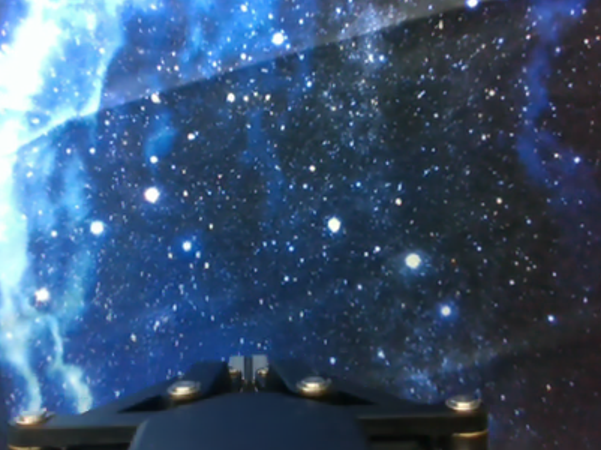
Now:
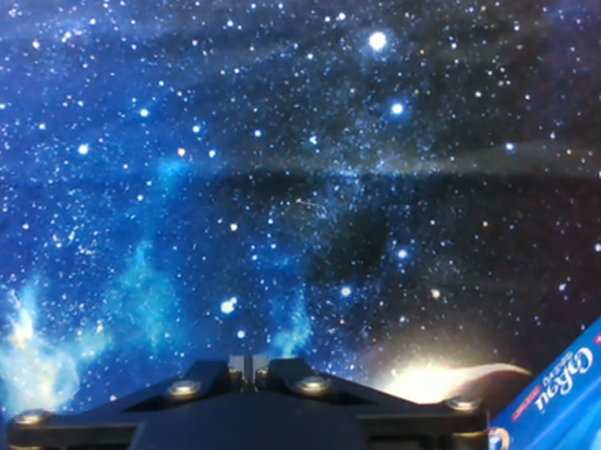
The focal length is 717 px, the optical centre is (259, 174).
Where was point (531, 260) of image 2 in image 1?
[596, 406]
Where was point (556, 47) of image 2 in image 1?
[567, 228]
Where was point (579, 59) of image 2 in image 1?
[589, 232]
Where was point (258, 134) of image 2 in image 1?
[333, 359]
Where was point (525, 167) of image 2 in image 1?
[569, 331]
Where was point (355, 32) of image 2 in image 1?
[393, 257]
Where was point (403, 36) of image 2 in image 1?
[434, 251]
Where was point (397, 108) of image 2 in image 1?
[445, 310]
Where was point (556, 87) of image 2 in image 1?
[577, 260]
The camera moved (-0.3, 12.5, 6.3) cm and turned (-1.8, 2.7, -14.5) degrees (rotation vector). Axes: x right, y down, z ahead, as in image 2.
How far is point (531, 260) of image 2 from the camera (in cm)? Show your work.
Same point in image 1: (596, 406)
Lens distortion: small
Corrected for the turn = (596, 406) rotated by (1.8, -2.7, 14.5) degrees = (489, 448)
Disparity in y = 448 − 260 = 188 px
Pixels from centre = 448 − 174 = 274 px
Depth = (focal length × move down − pixels from centre × move ahead) ÷ disparity = (717 × 12.5 − 274 × 6.3) ÷ 188 = (8962.5 − 1726.2) ÷ 188 = 7236.3 ÷ 188 = 38.5 cm
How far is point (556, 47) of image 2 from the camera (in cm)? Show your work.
Same point in image 1: (567, 228)
Lens distortion: small
Corrected for the turn = (567, 228) rotated by (1.8, -2.7, 14.5) degrees = (507, 274)
Disparity in y = 274 − 47 = 227 px
Pixels from centre = 274 − 174 = 100 px
Depth = (focal length × move down − pixels from centre × move ahead) ÷ disparity = (717 × 12.5 − 100 × 6.3) ÷ 227 = (8962.5 − 630) ÷ 227 = 8332.5 ÷ 227 = 36.7 cm
